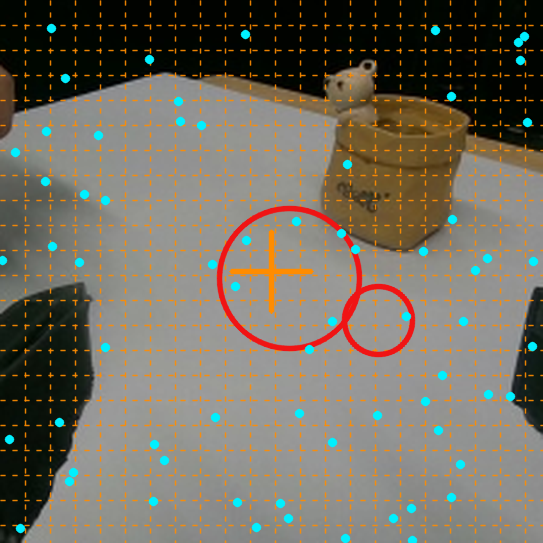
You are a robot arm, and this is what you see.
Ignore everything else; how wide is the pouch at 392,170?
7.5 centimetres
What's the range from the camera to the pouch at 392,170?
30.5 centimetres
